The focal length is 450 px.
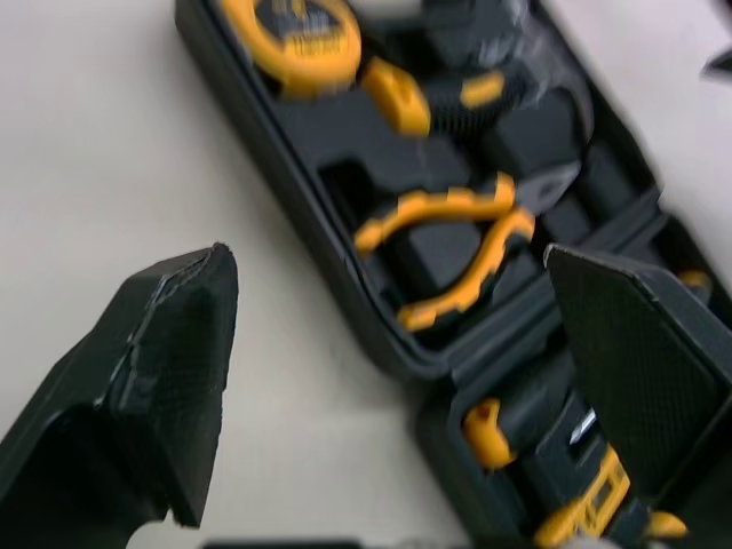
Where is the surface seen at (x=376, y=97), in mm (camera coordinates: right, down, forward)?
(4, -80, 203)

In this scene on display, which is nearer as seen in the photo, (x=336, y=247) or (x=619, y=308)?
(x=619, y=308)

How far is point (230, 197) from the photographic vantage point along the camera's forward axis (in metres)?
0.177

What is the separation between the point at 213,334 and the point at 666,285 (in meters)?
0.075

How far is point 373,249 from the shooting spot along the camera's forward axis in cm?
18.1

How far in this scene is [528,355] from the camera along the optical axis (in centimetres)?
19.0

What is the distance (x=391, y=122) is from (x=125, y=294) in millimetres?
161

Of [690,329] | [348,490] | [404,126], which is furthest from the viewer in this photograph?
[404,126]

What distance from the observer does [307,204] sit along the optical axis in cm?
17.3

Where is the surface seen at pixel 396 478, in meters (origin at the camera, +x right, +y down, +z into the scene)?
(0.011, 0.076, 0.164)

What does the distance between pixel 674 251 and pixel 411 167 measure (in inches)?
7.20

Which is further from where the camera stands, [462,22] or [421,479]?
[462,22]

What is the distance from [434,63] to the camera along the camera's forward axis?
0.232 metres

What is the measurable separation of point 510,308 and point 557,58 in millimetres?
194

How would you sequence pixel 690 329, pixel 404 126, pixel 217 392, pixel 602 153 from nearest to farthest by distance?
pixel 690 329 → pixel 217 392 → pixel 404 126 → pixel 602 153

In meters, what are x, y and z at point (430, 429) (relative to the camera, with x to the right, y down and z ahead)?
(0.024, 0.059, 0.169)

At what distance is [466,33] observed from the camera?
25.2 cm

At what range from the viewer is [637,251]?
24.7 centimetres

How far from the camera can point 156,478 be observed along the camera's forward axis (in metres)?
0.061

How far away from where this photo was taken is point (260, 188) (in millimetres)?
186

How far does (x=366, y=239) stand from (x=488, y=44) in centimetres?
16.4

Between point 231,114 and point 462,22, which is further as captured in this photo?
point 462,22

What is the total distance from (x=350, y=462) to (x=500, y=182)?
0.146 metres
